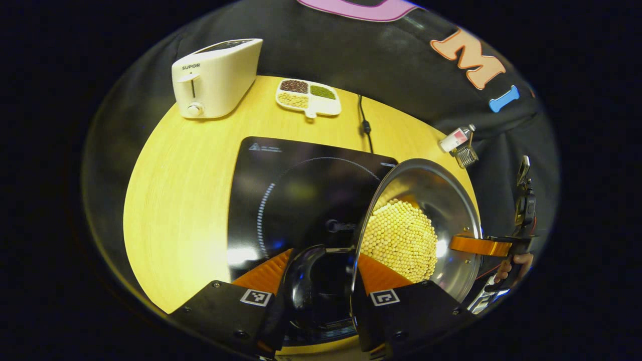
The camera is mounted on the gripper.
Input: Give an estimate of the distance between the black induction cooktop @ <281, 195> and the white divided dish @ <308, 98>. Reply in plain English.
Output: Straight-line distance, the black induction cooktop @ <281, 195> to the white divided dish @ <308, 98>: 28.1 centimeters.
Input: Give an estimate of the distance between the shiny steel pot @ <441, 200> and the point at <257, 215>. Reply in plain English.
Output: Straight-line distance, the shiny steel pot @ <441, 200> to the point at <257, 215>: 27.3 centimeters.
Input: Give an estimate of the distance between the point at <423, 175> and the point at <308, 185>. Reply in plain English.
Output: Straight-line distance, the point at <423, 175> to the point at <308, 185>: 15.8 centimeters.
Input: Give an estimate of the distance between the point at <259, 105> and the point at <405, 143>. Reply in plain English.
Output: Straight-line distance, the point at <259, 105> to the point at <405, 143>: 40.8 centimeters.
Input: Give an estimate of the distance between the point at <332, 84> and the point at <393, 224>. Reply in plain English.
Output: Straight-line distance, the point at <332, 84> to the point at <393, 224>: 46.7 centimeters.
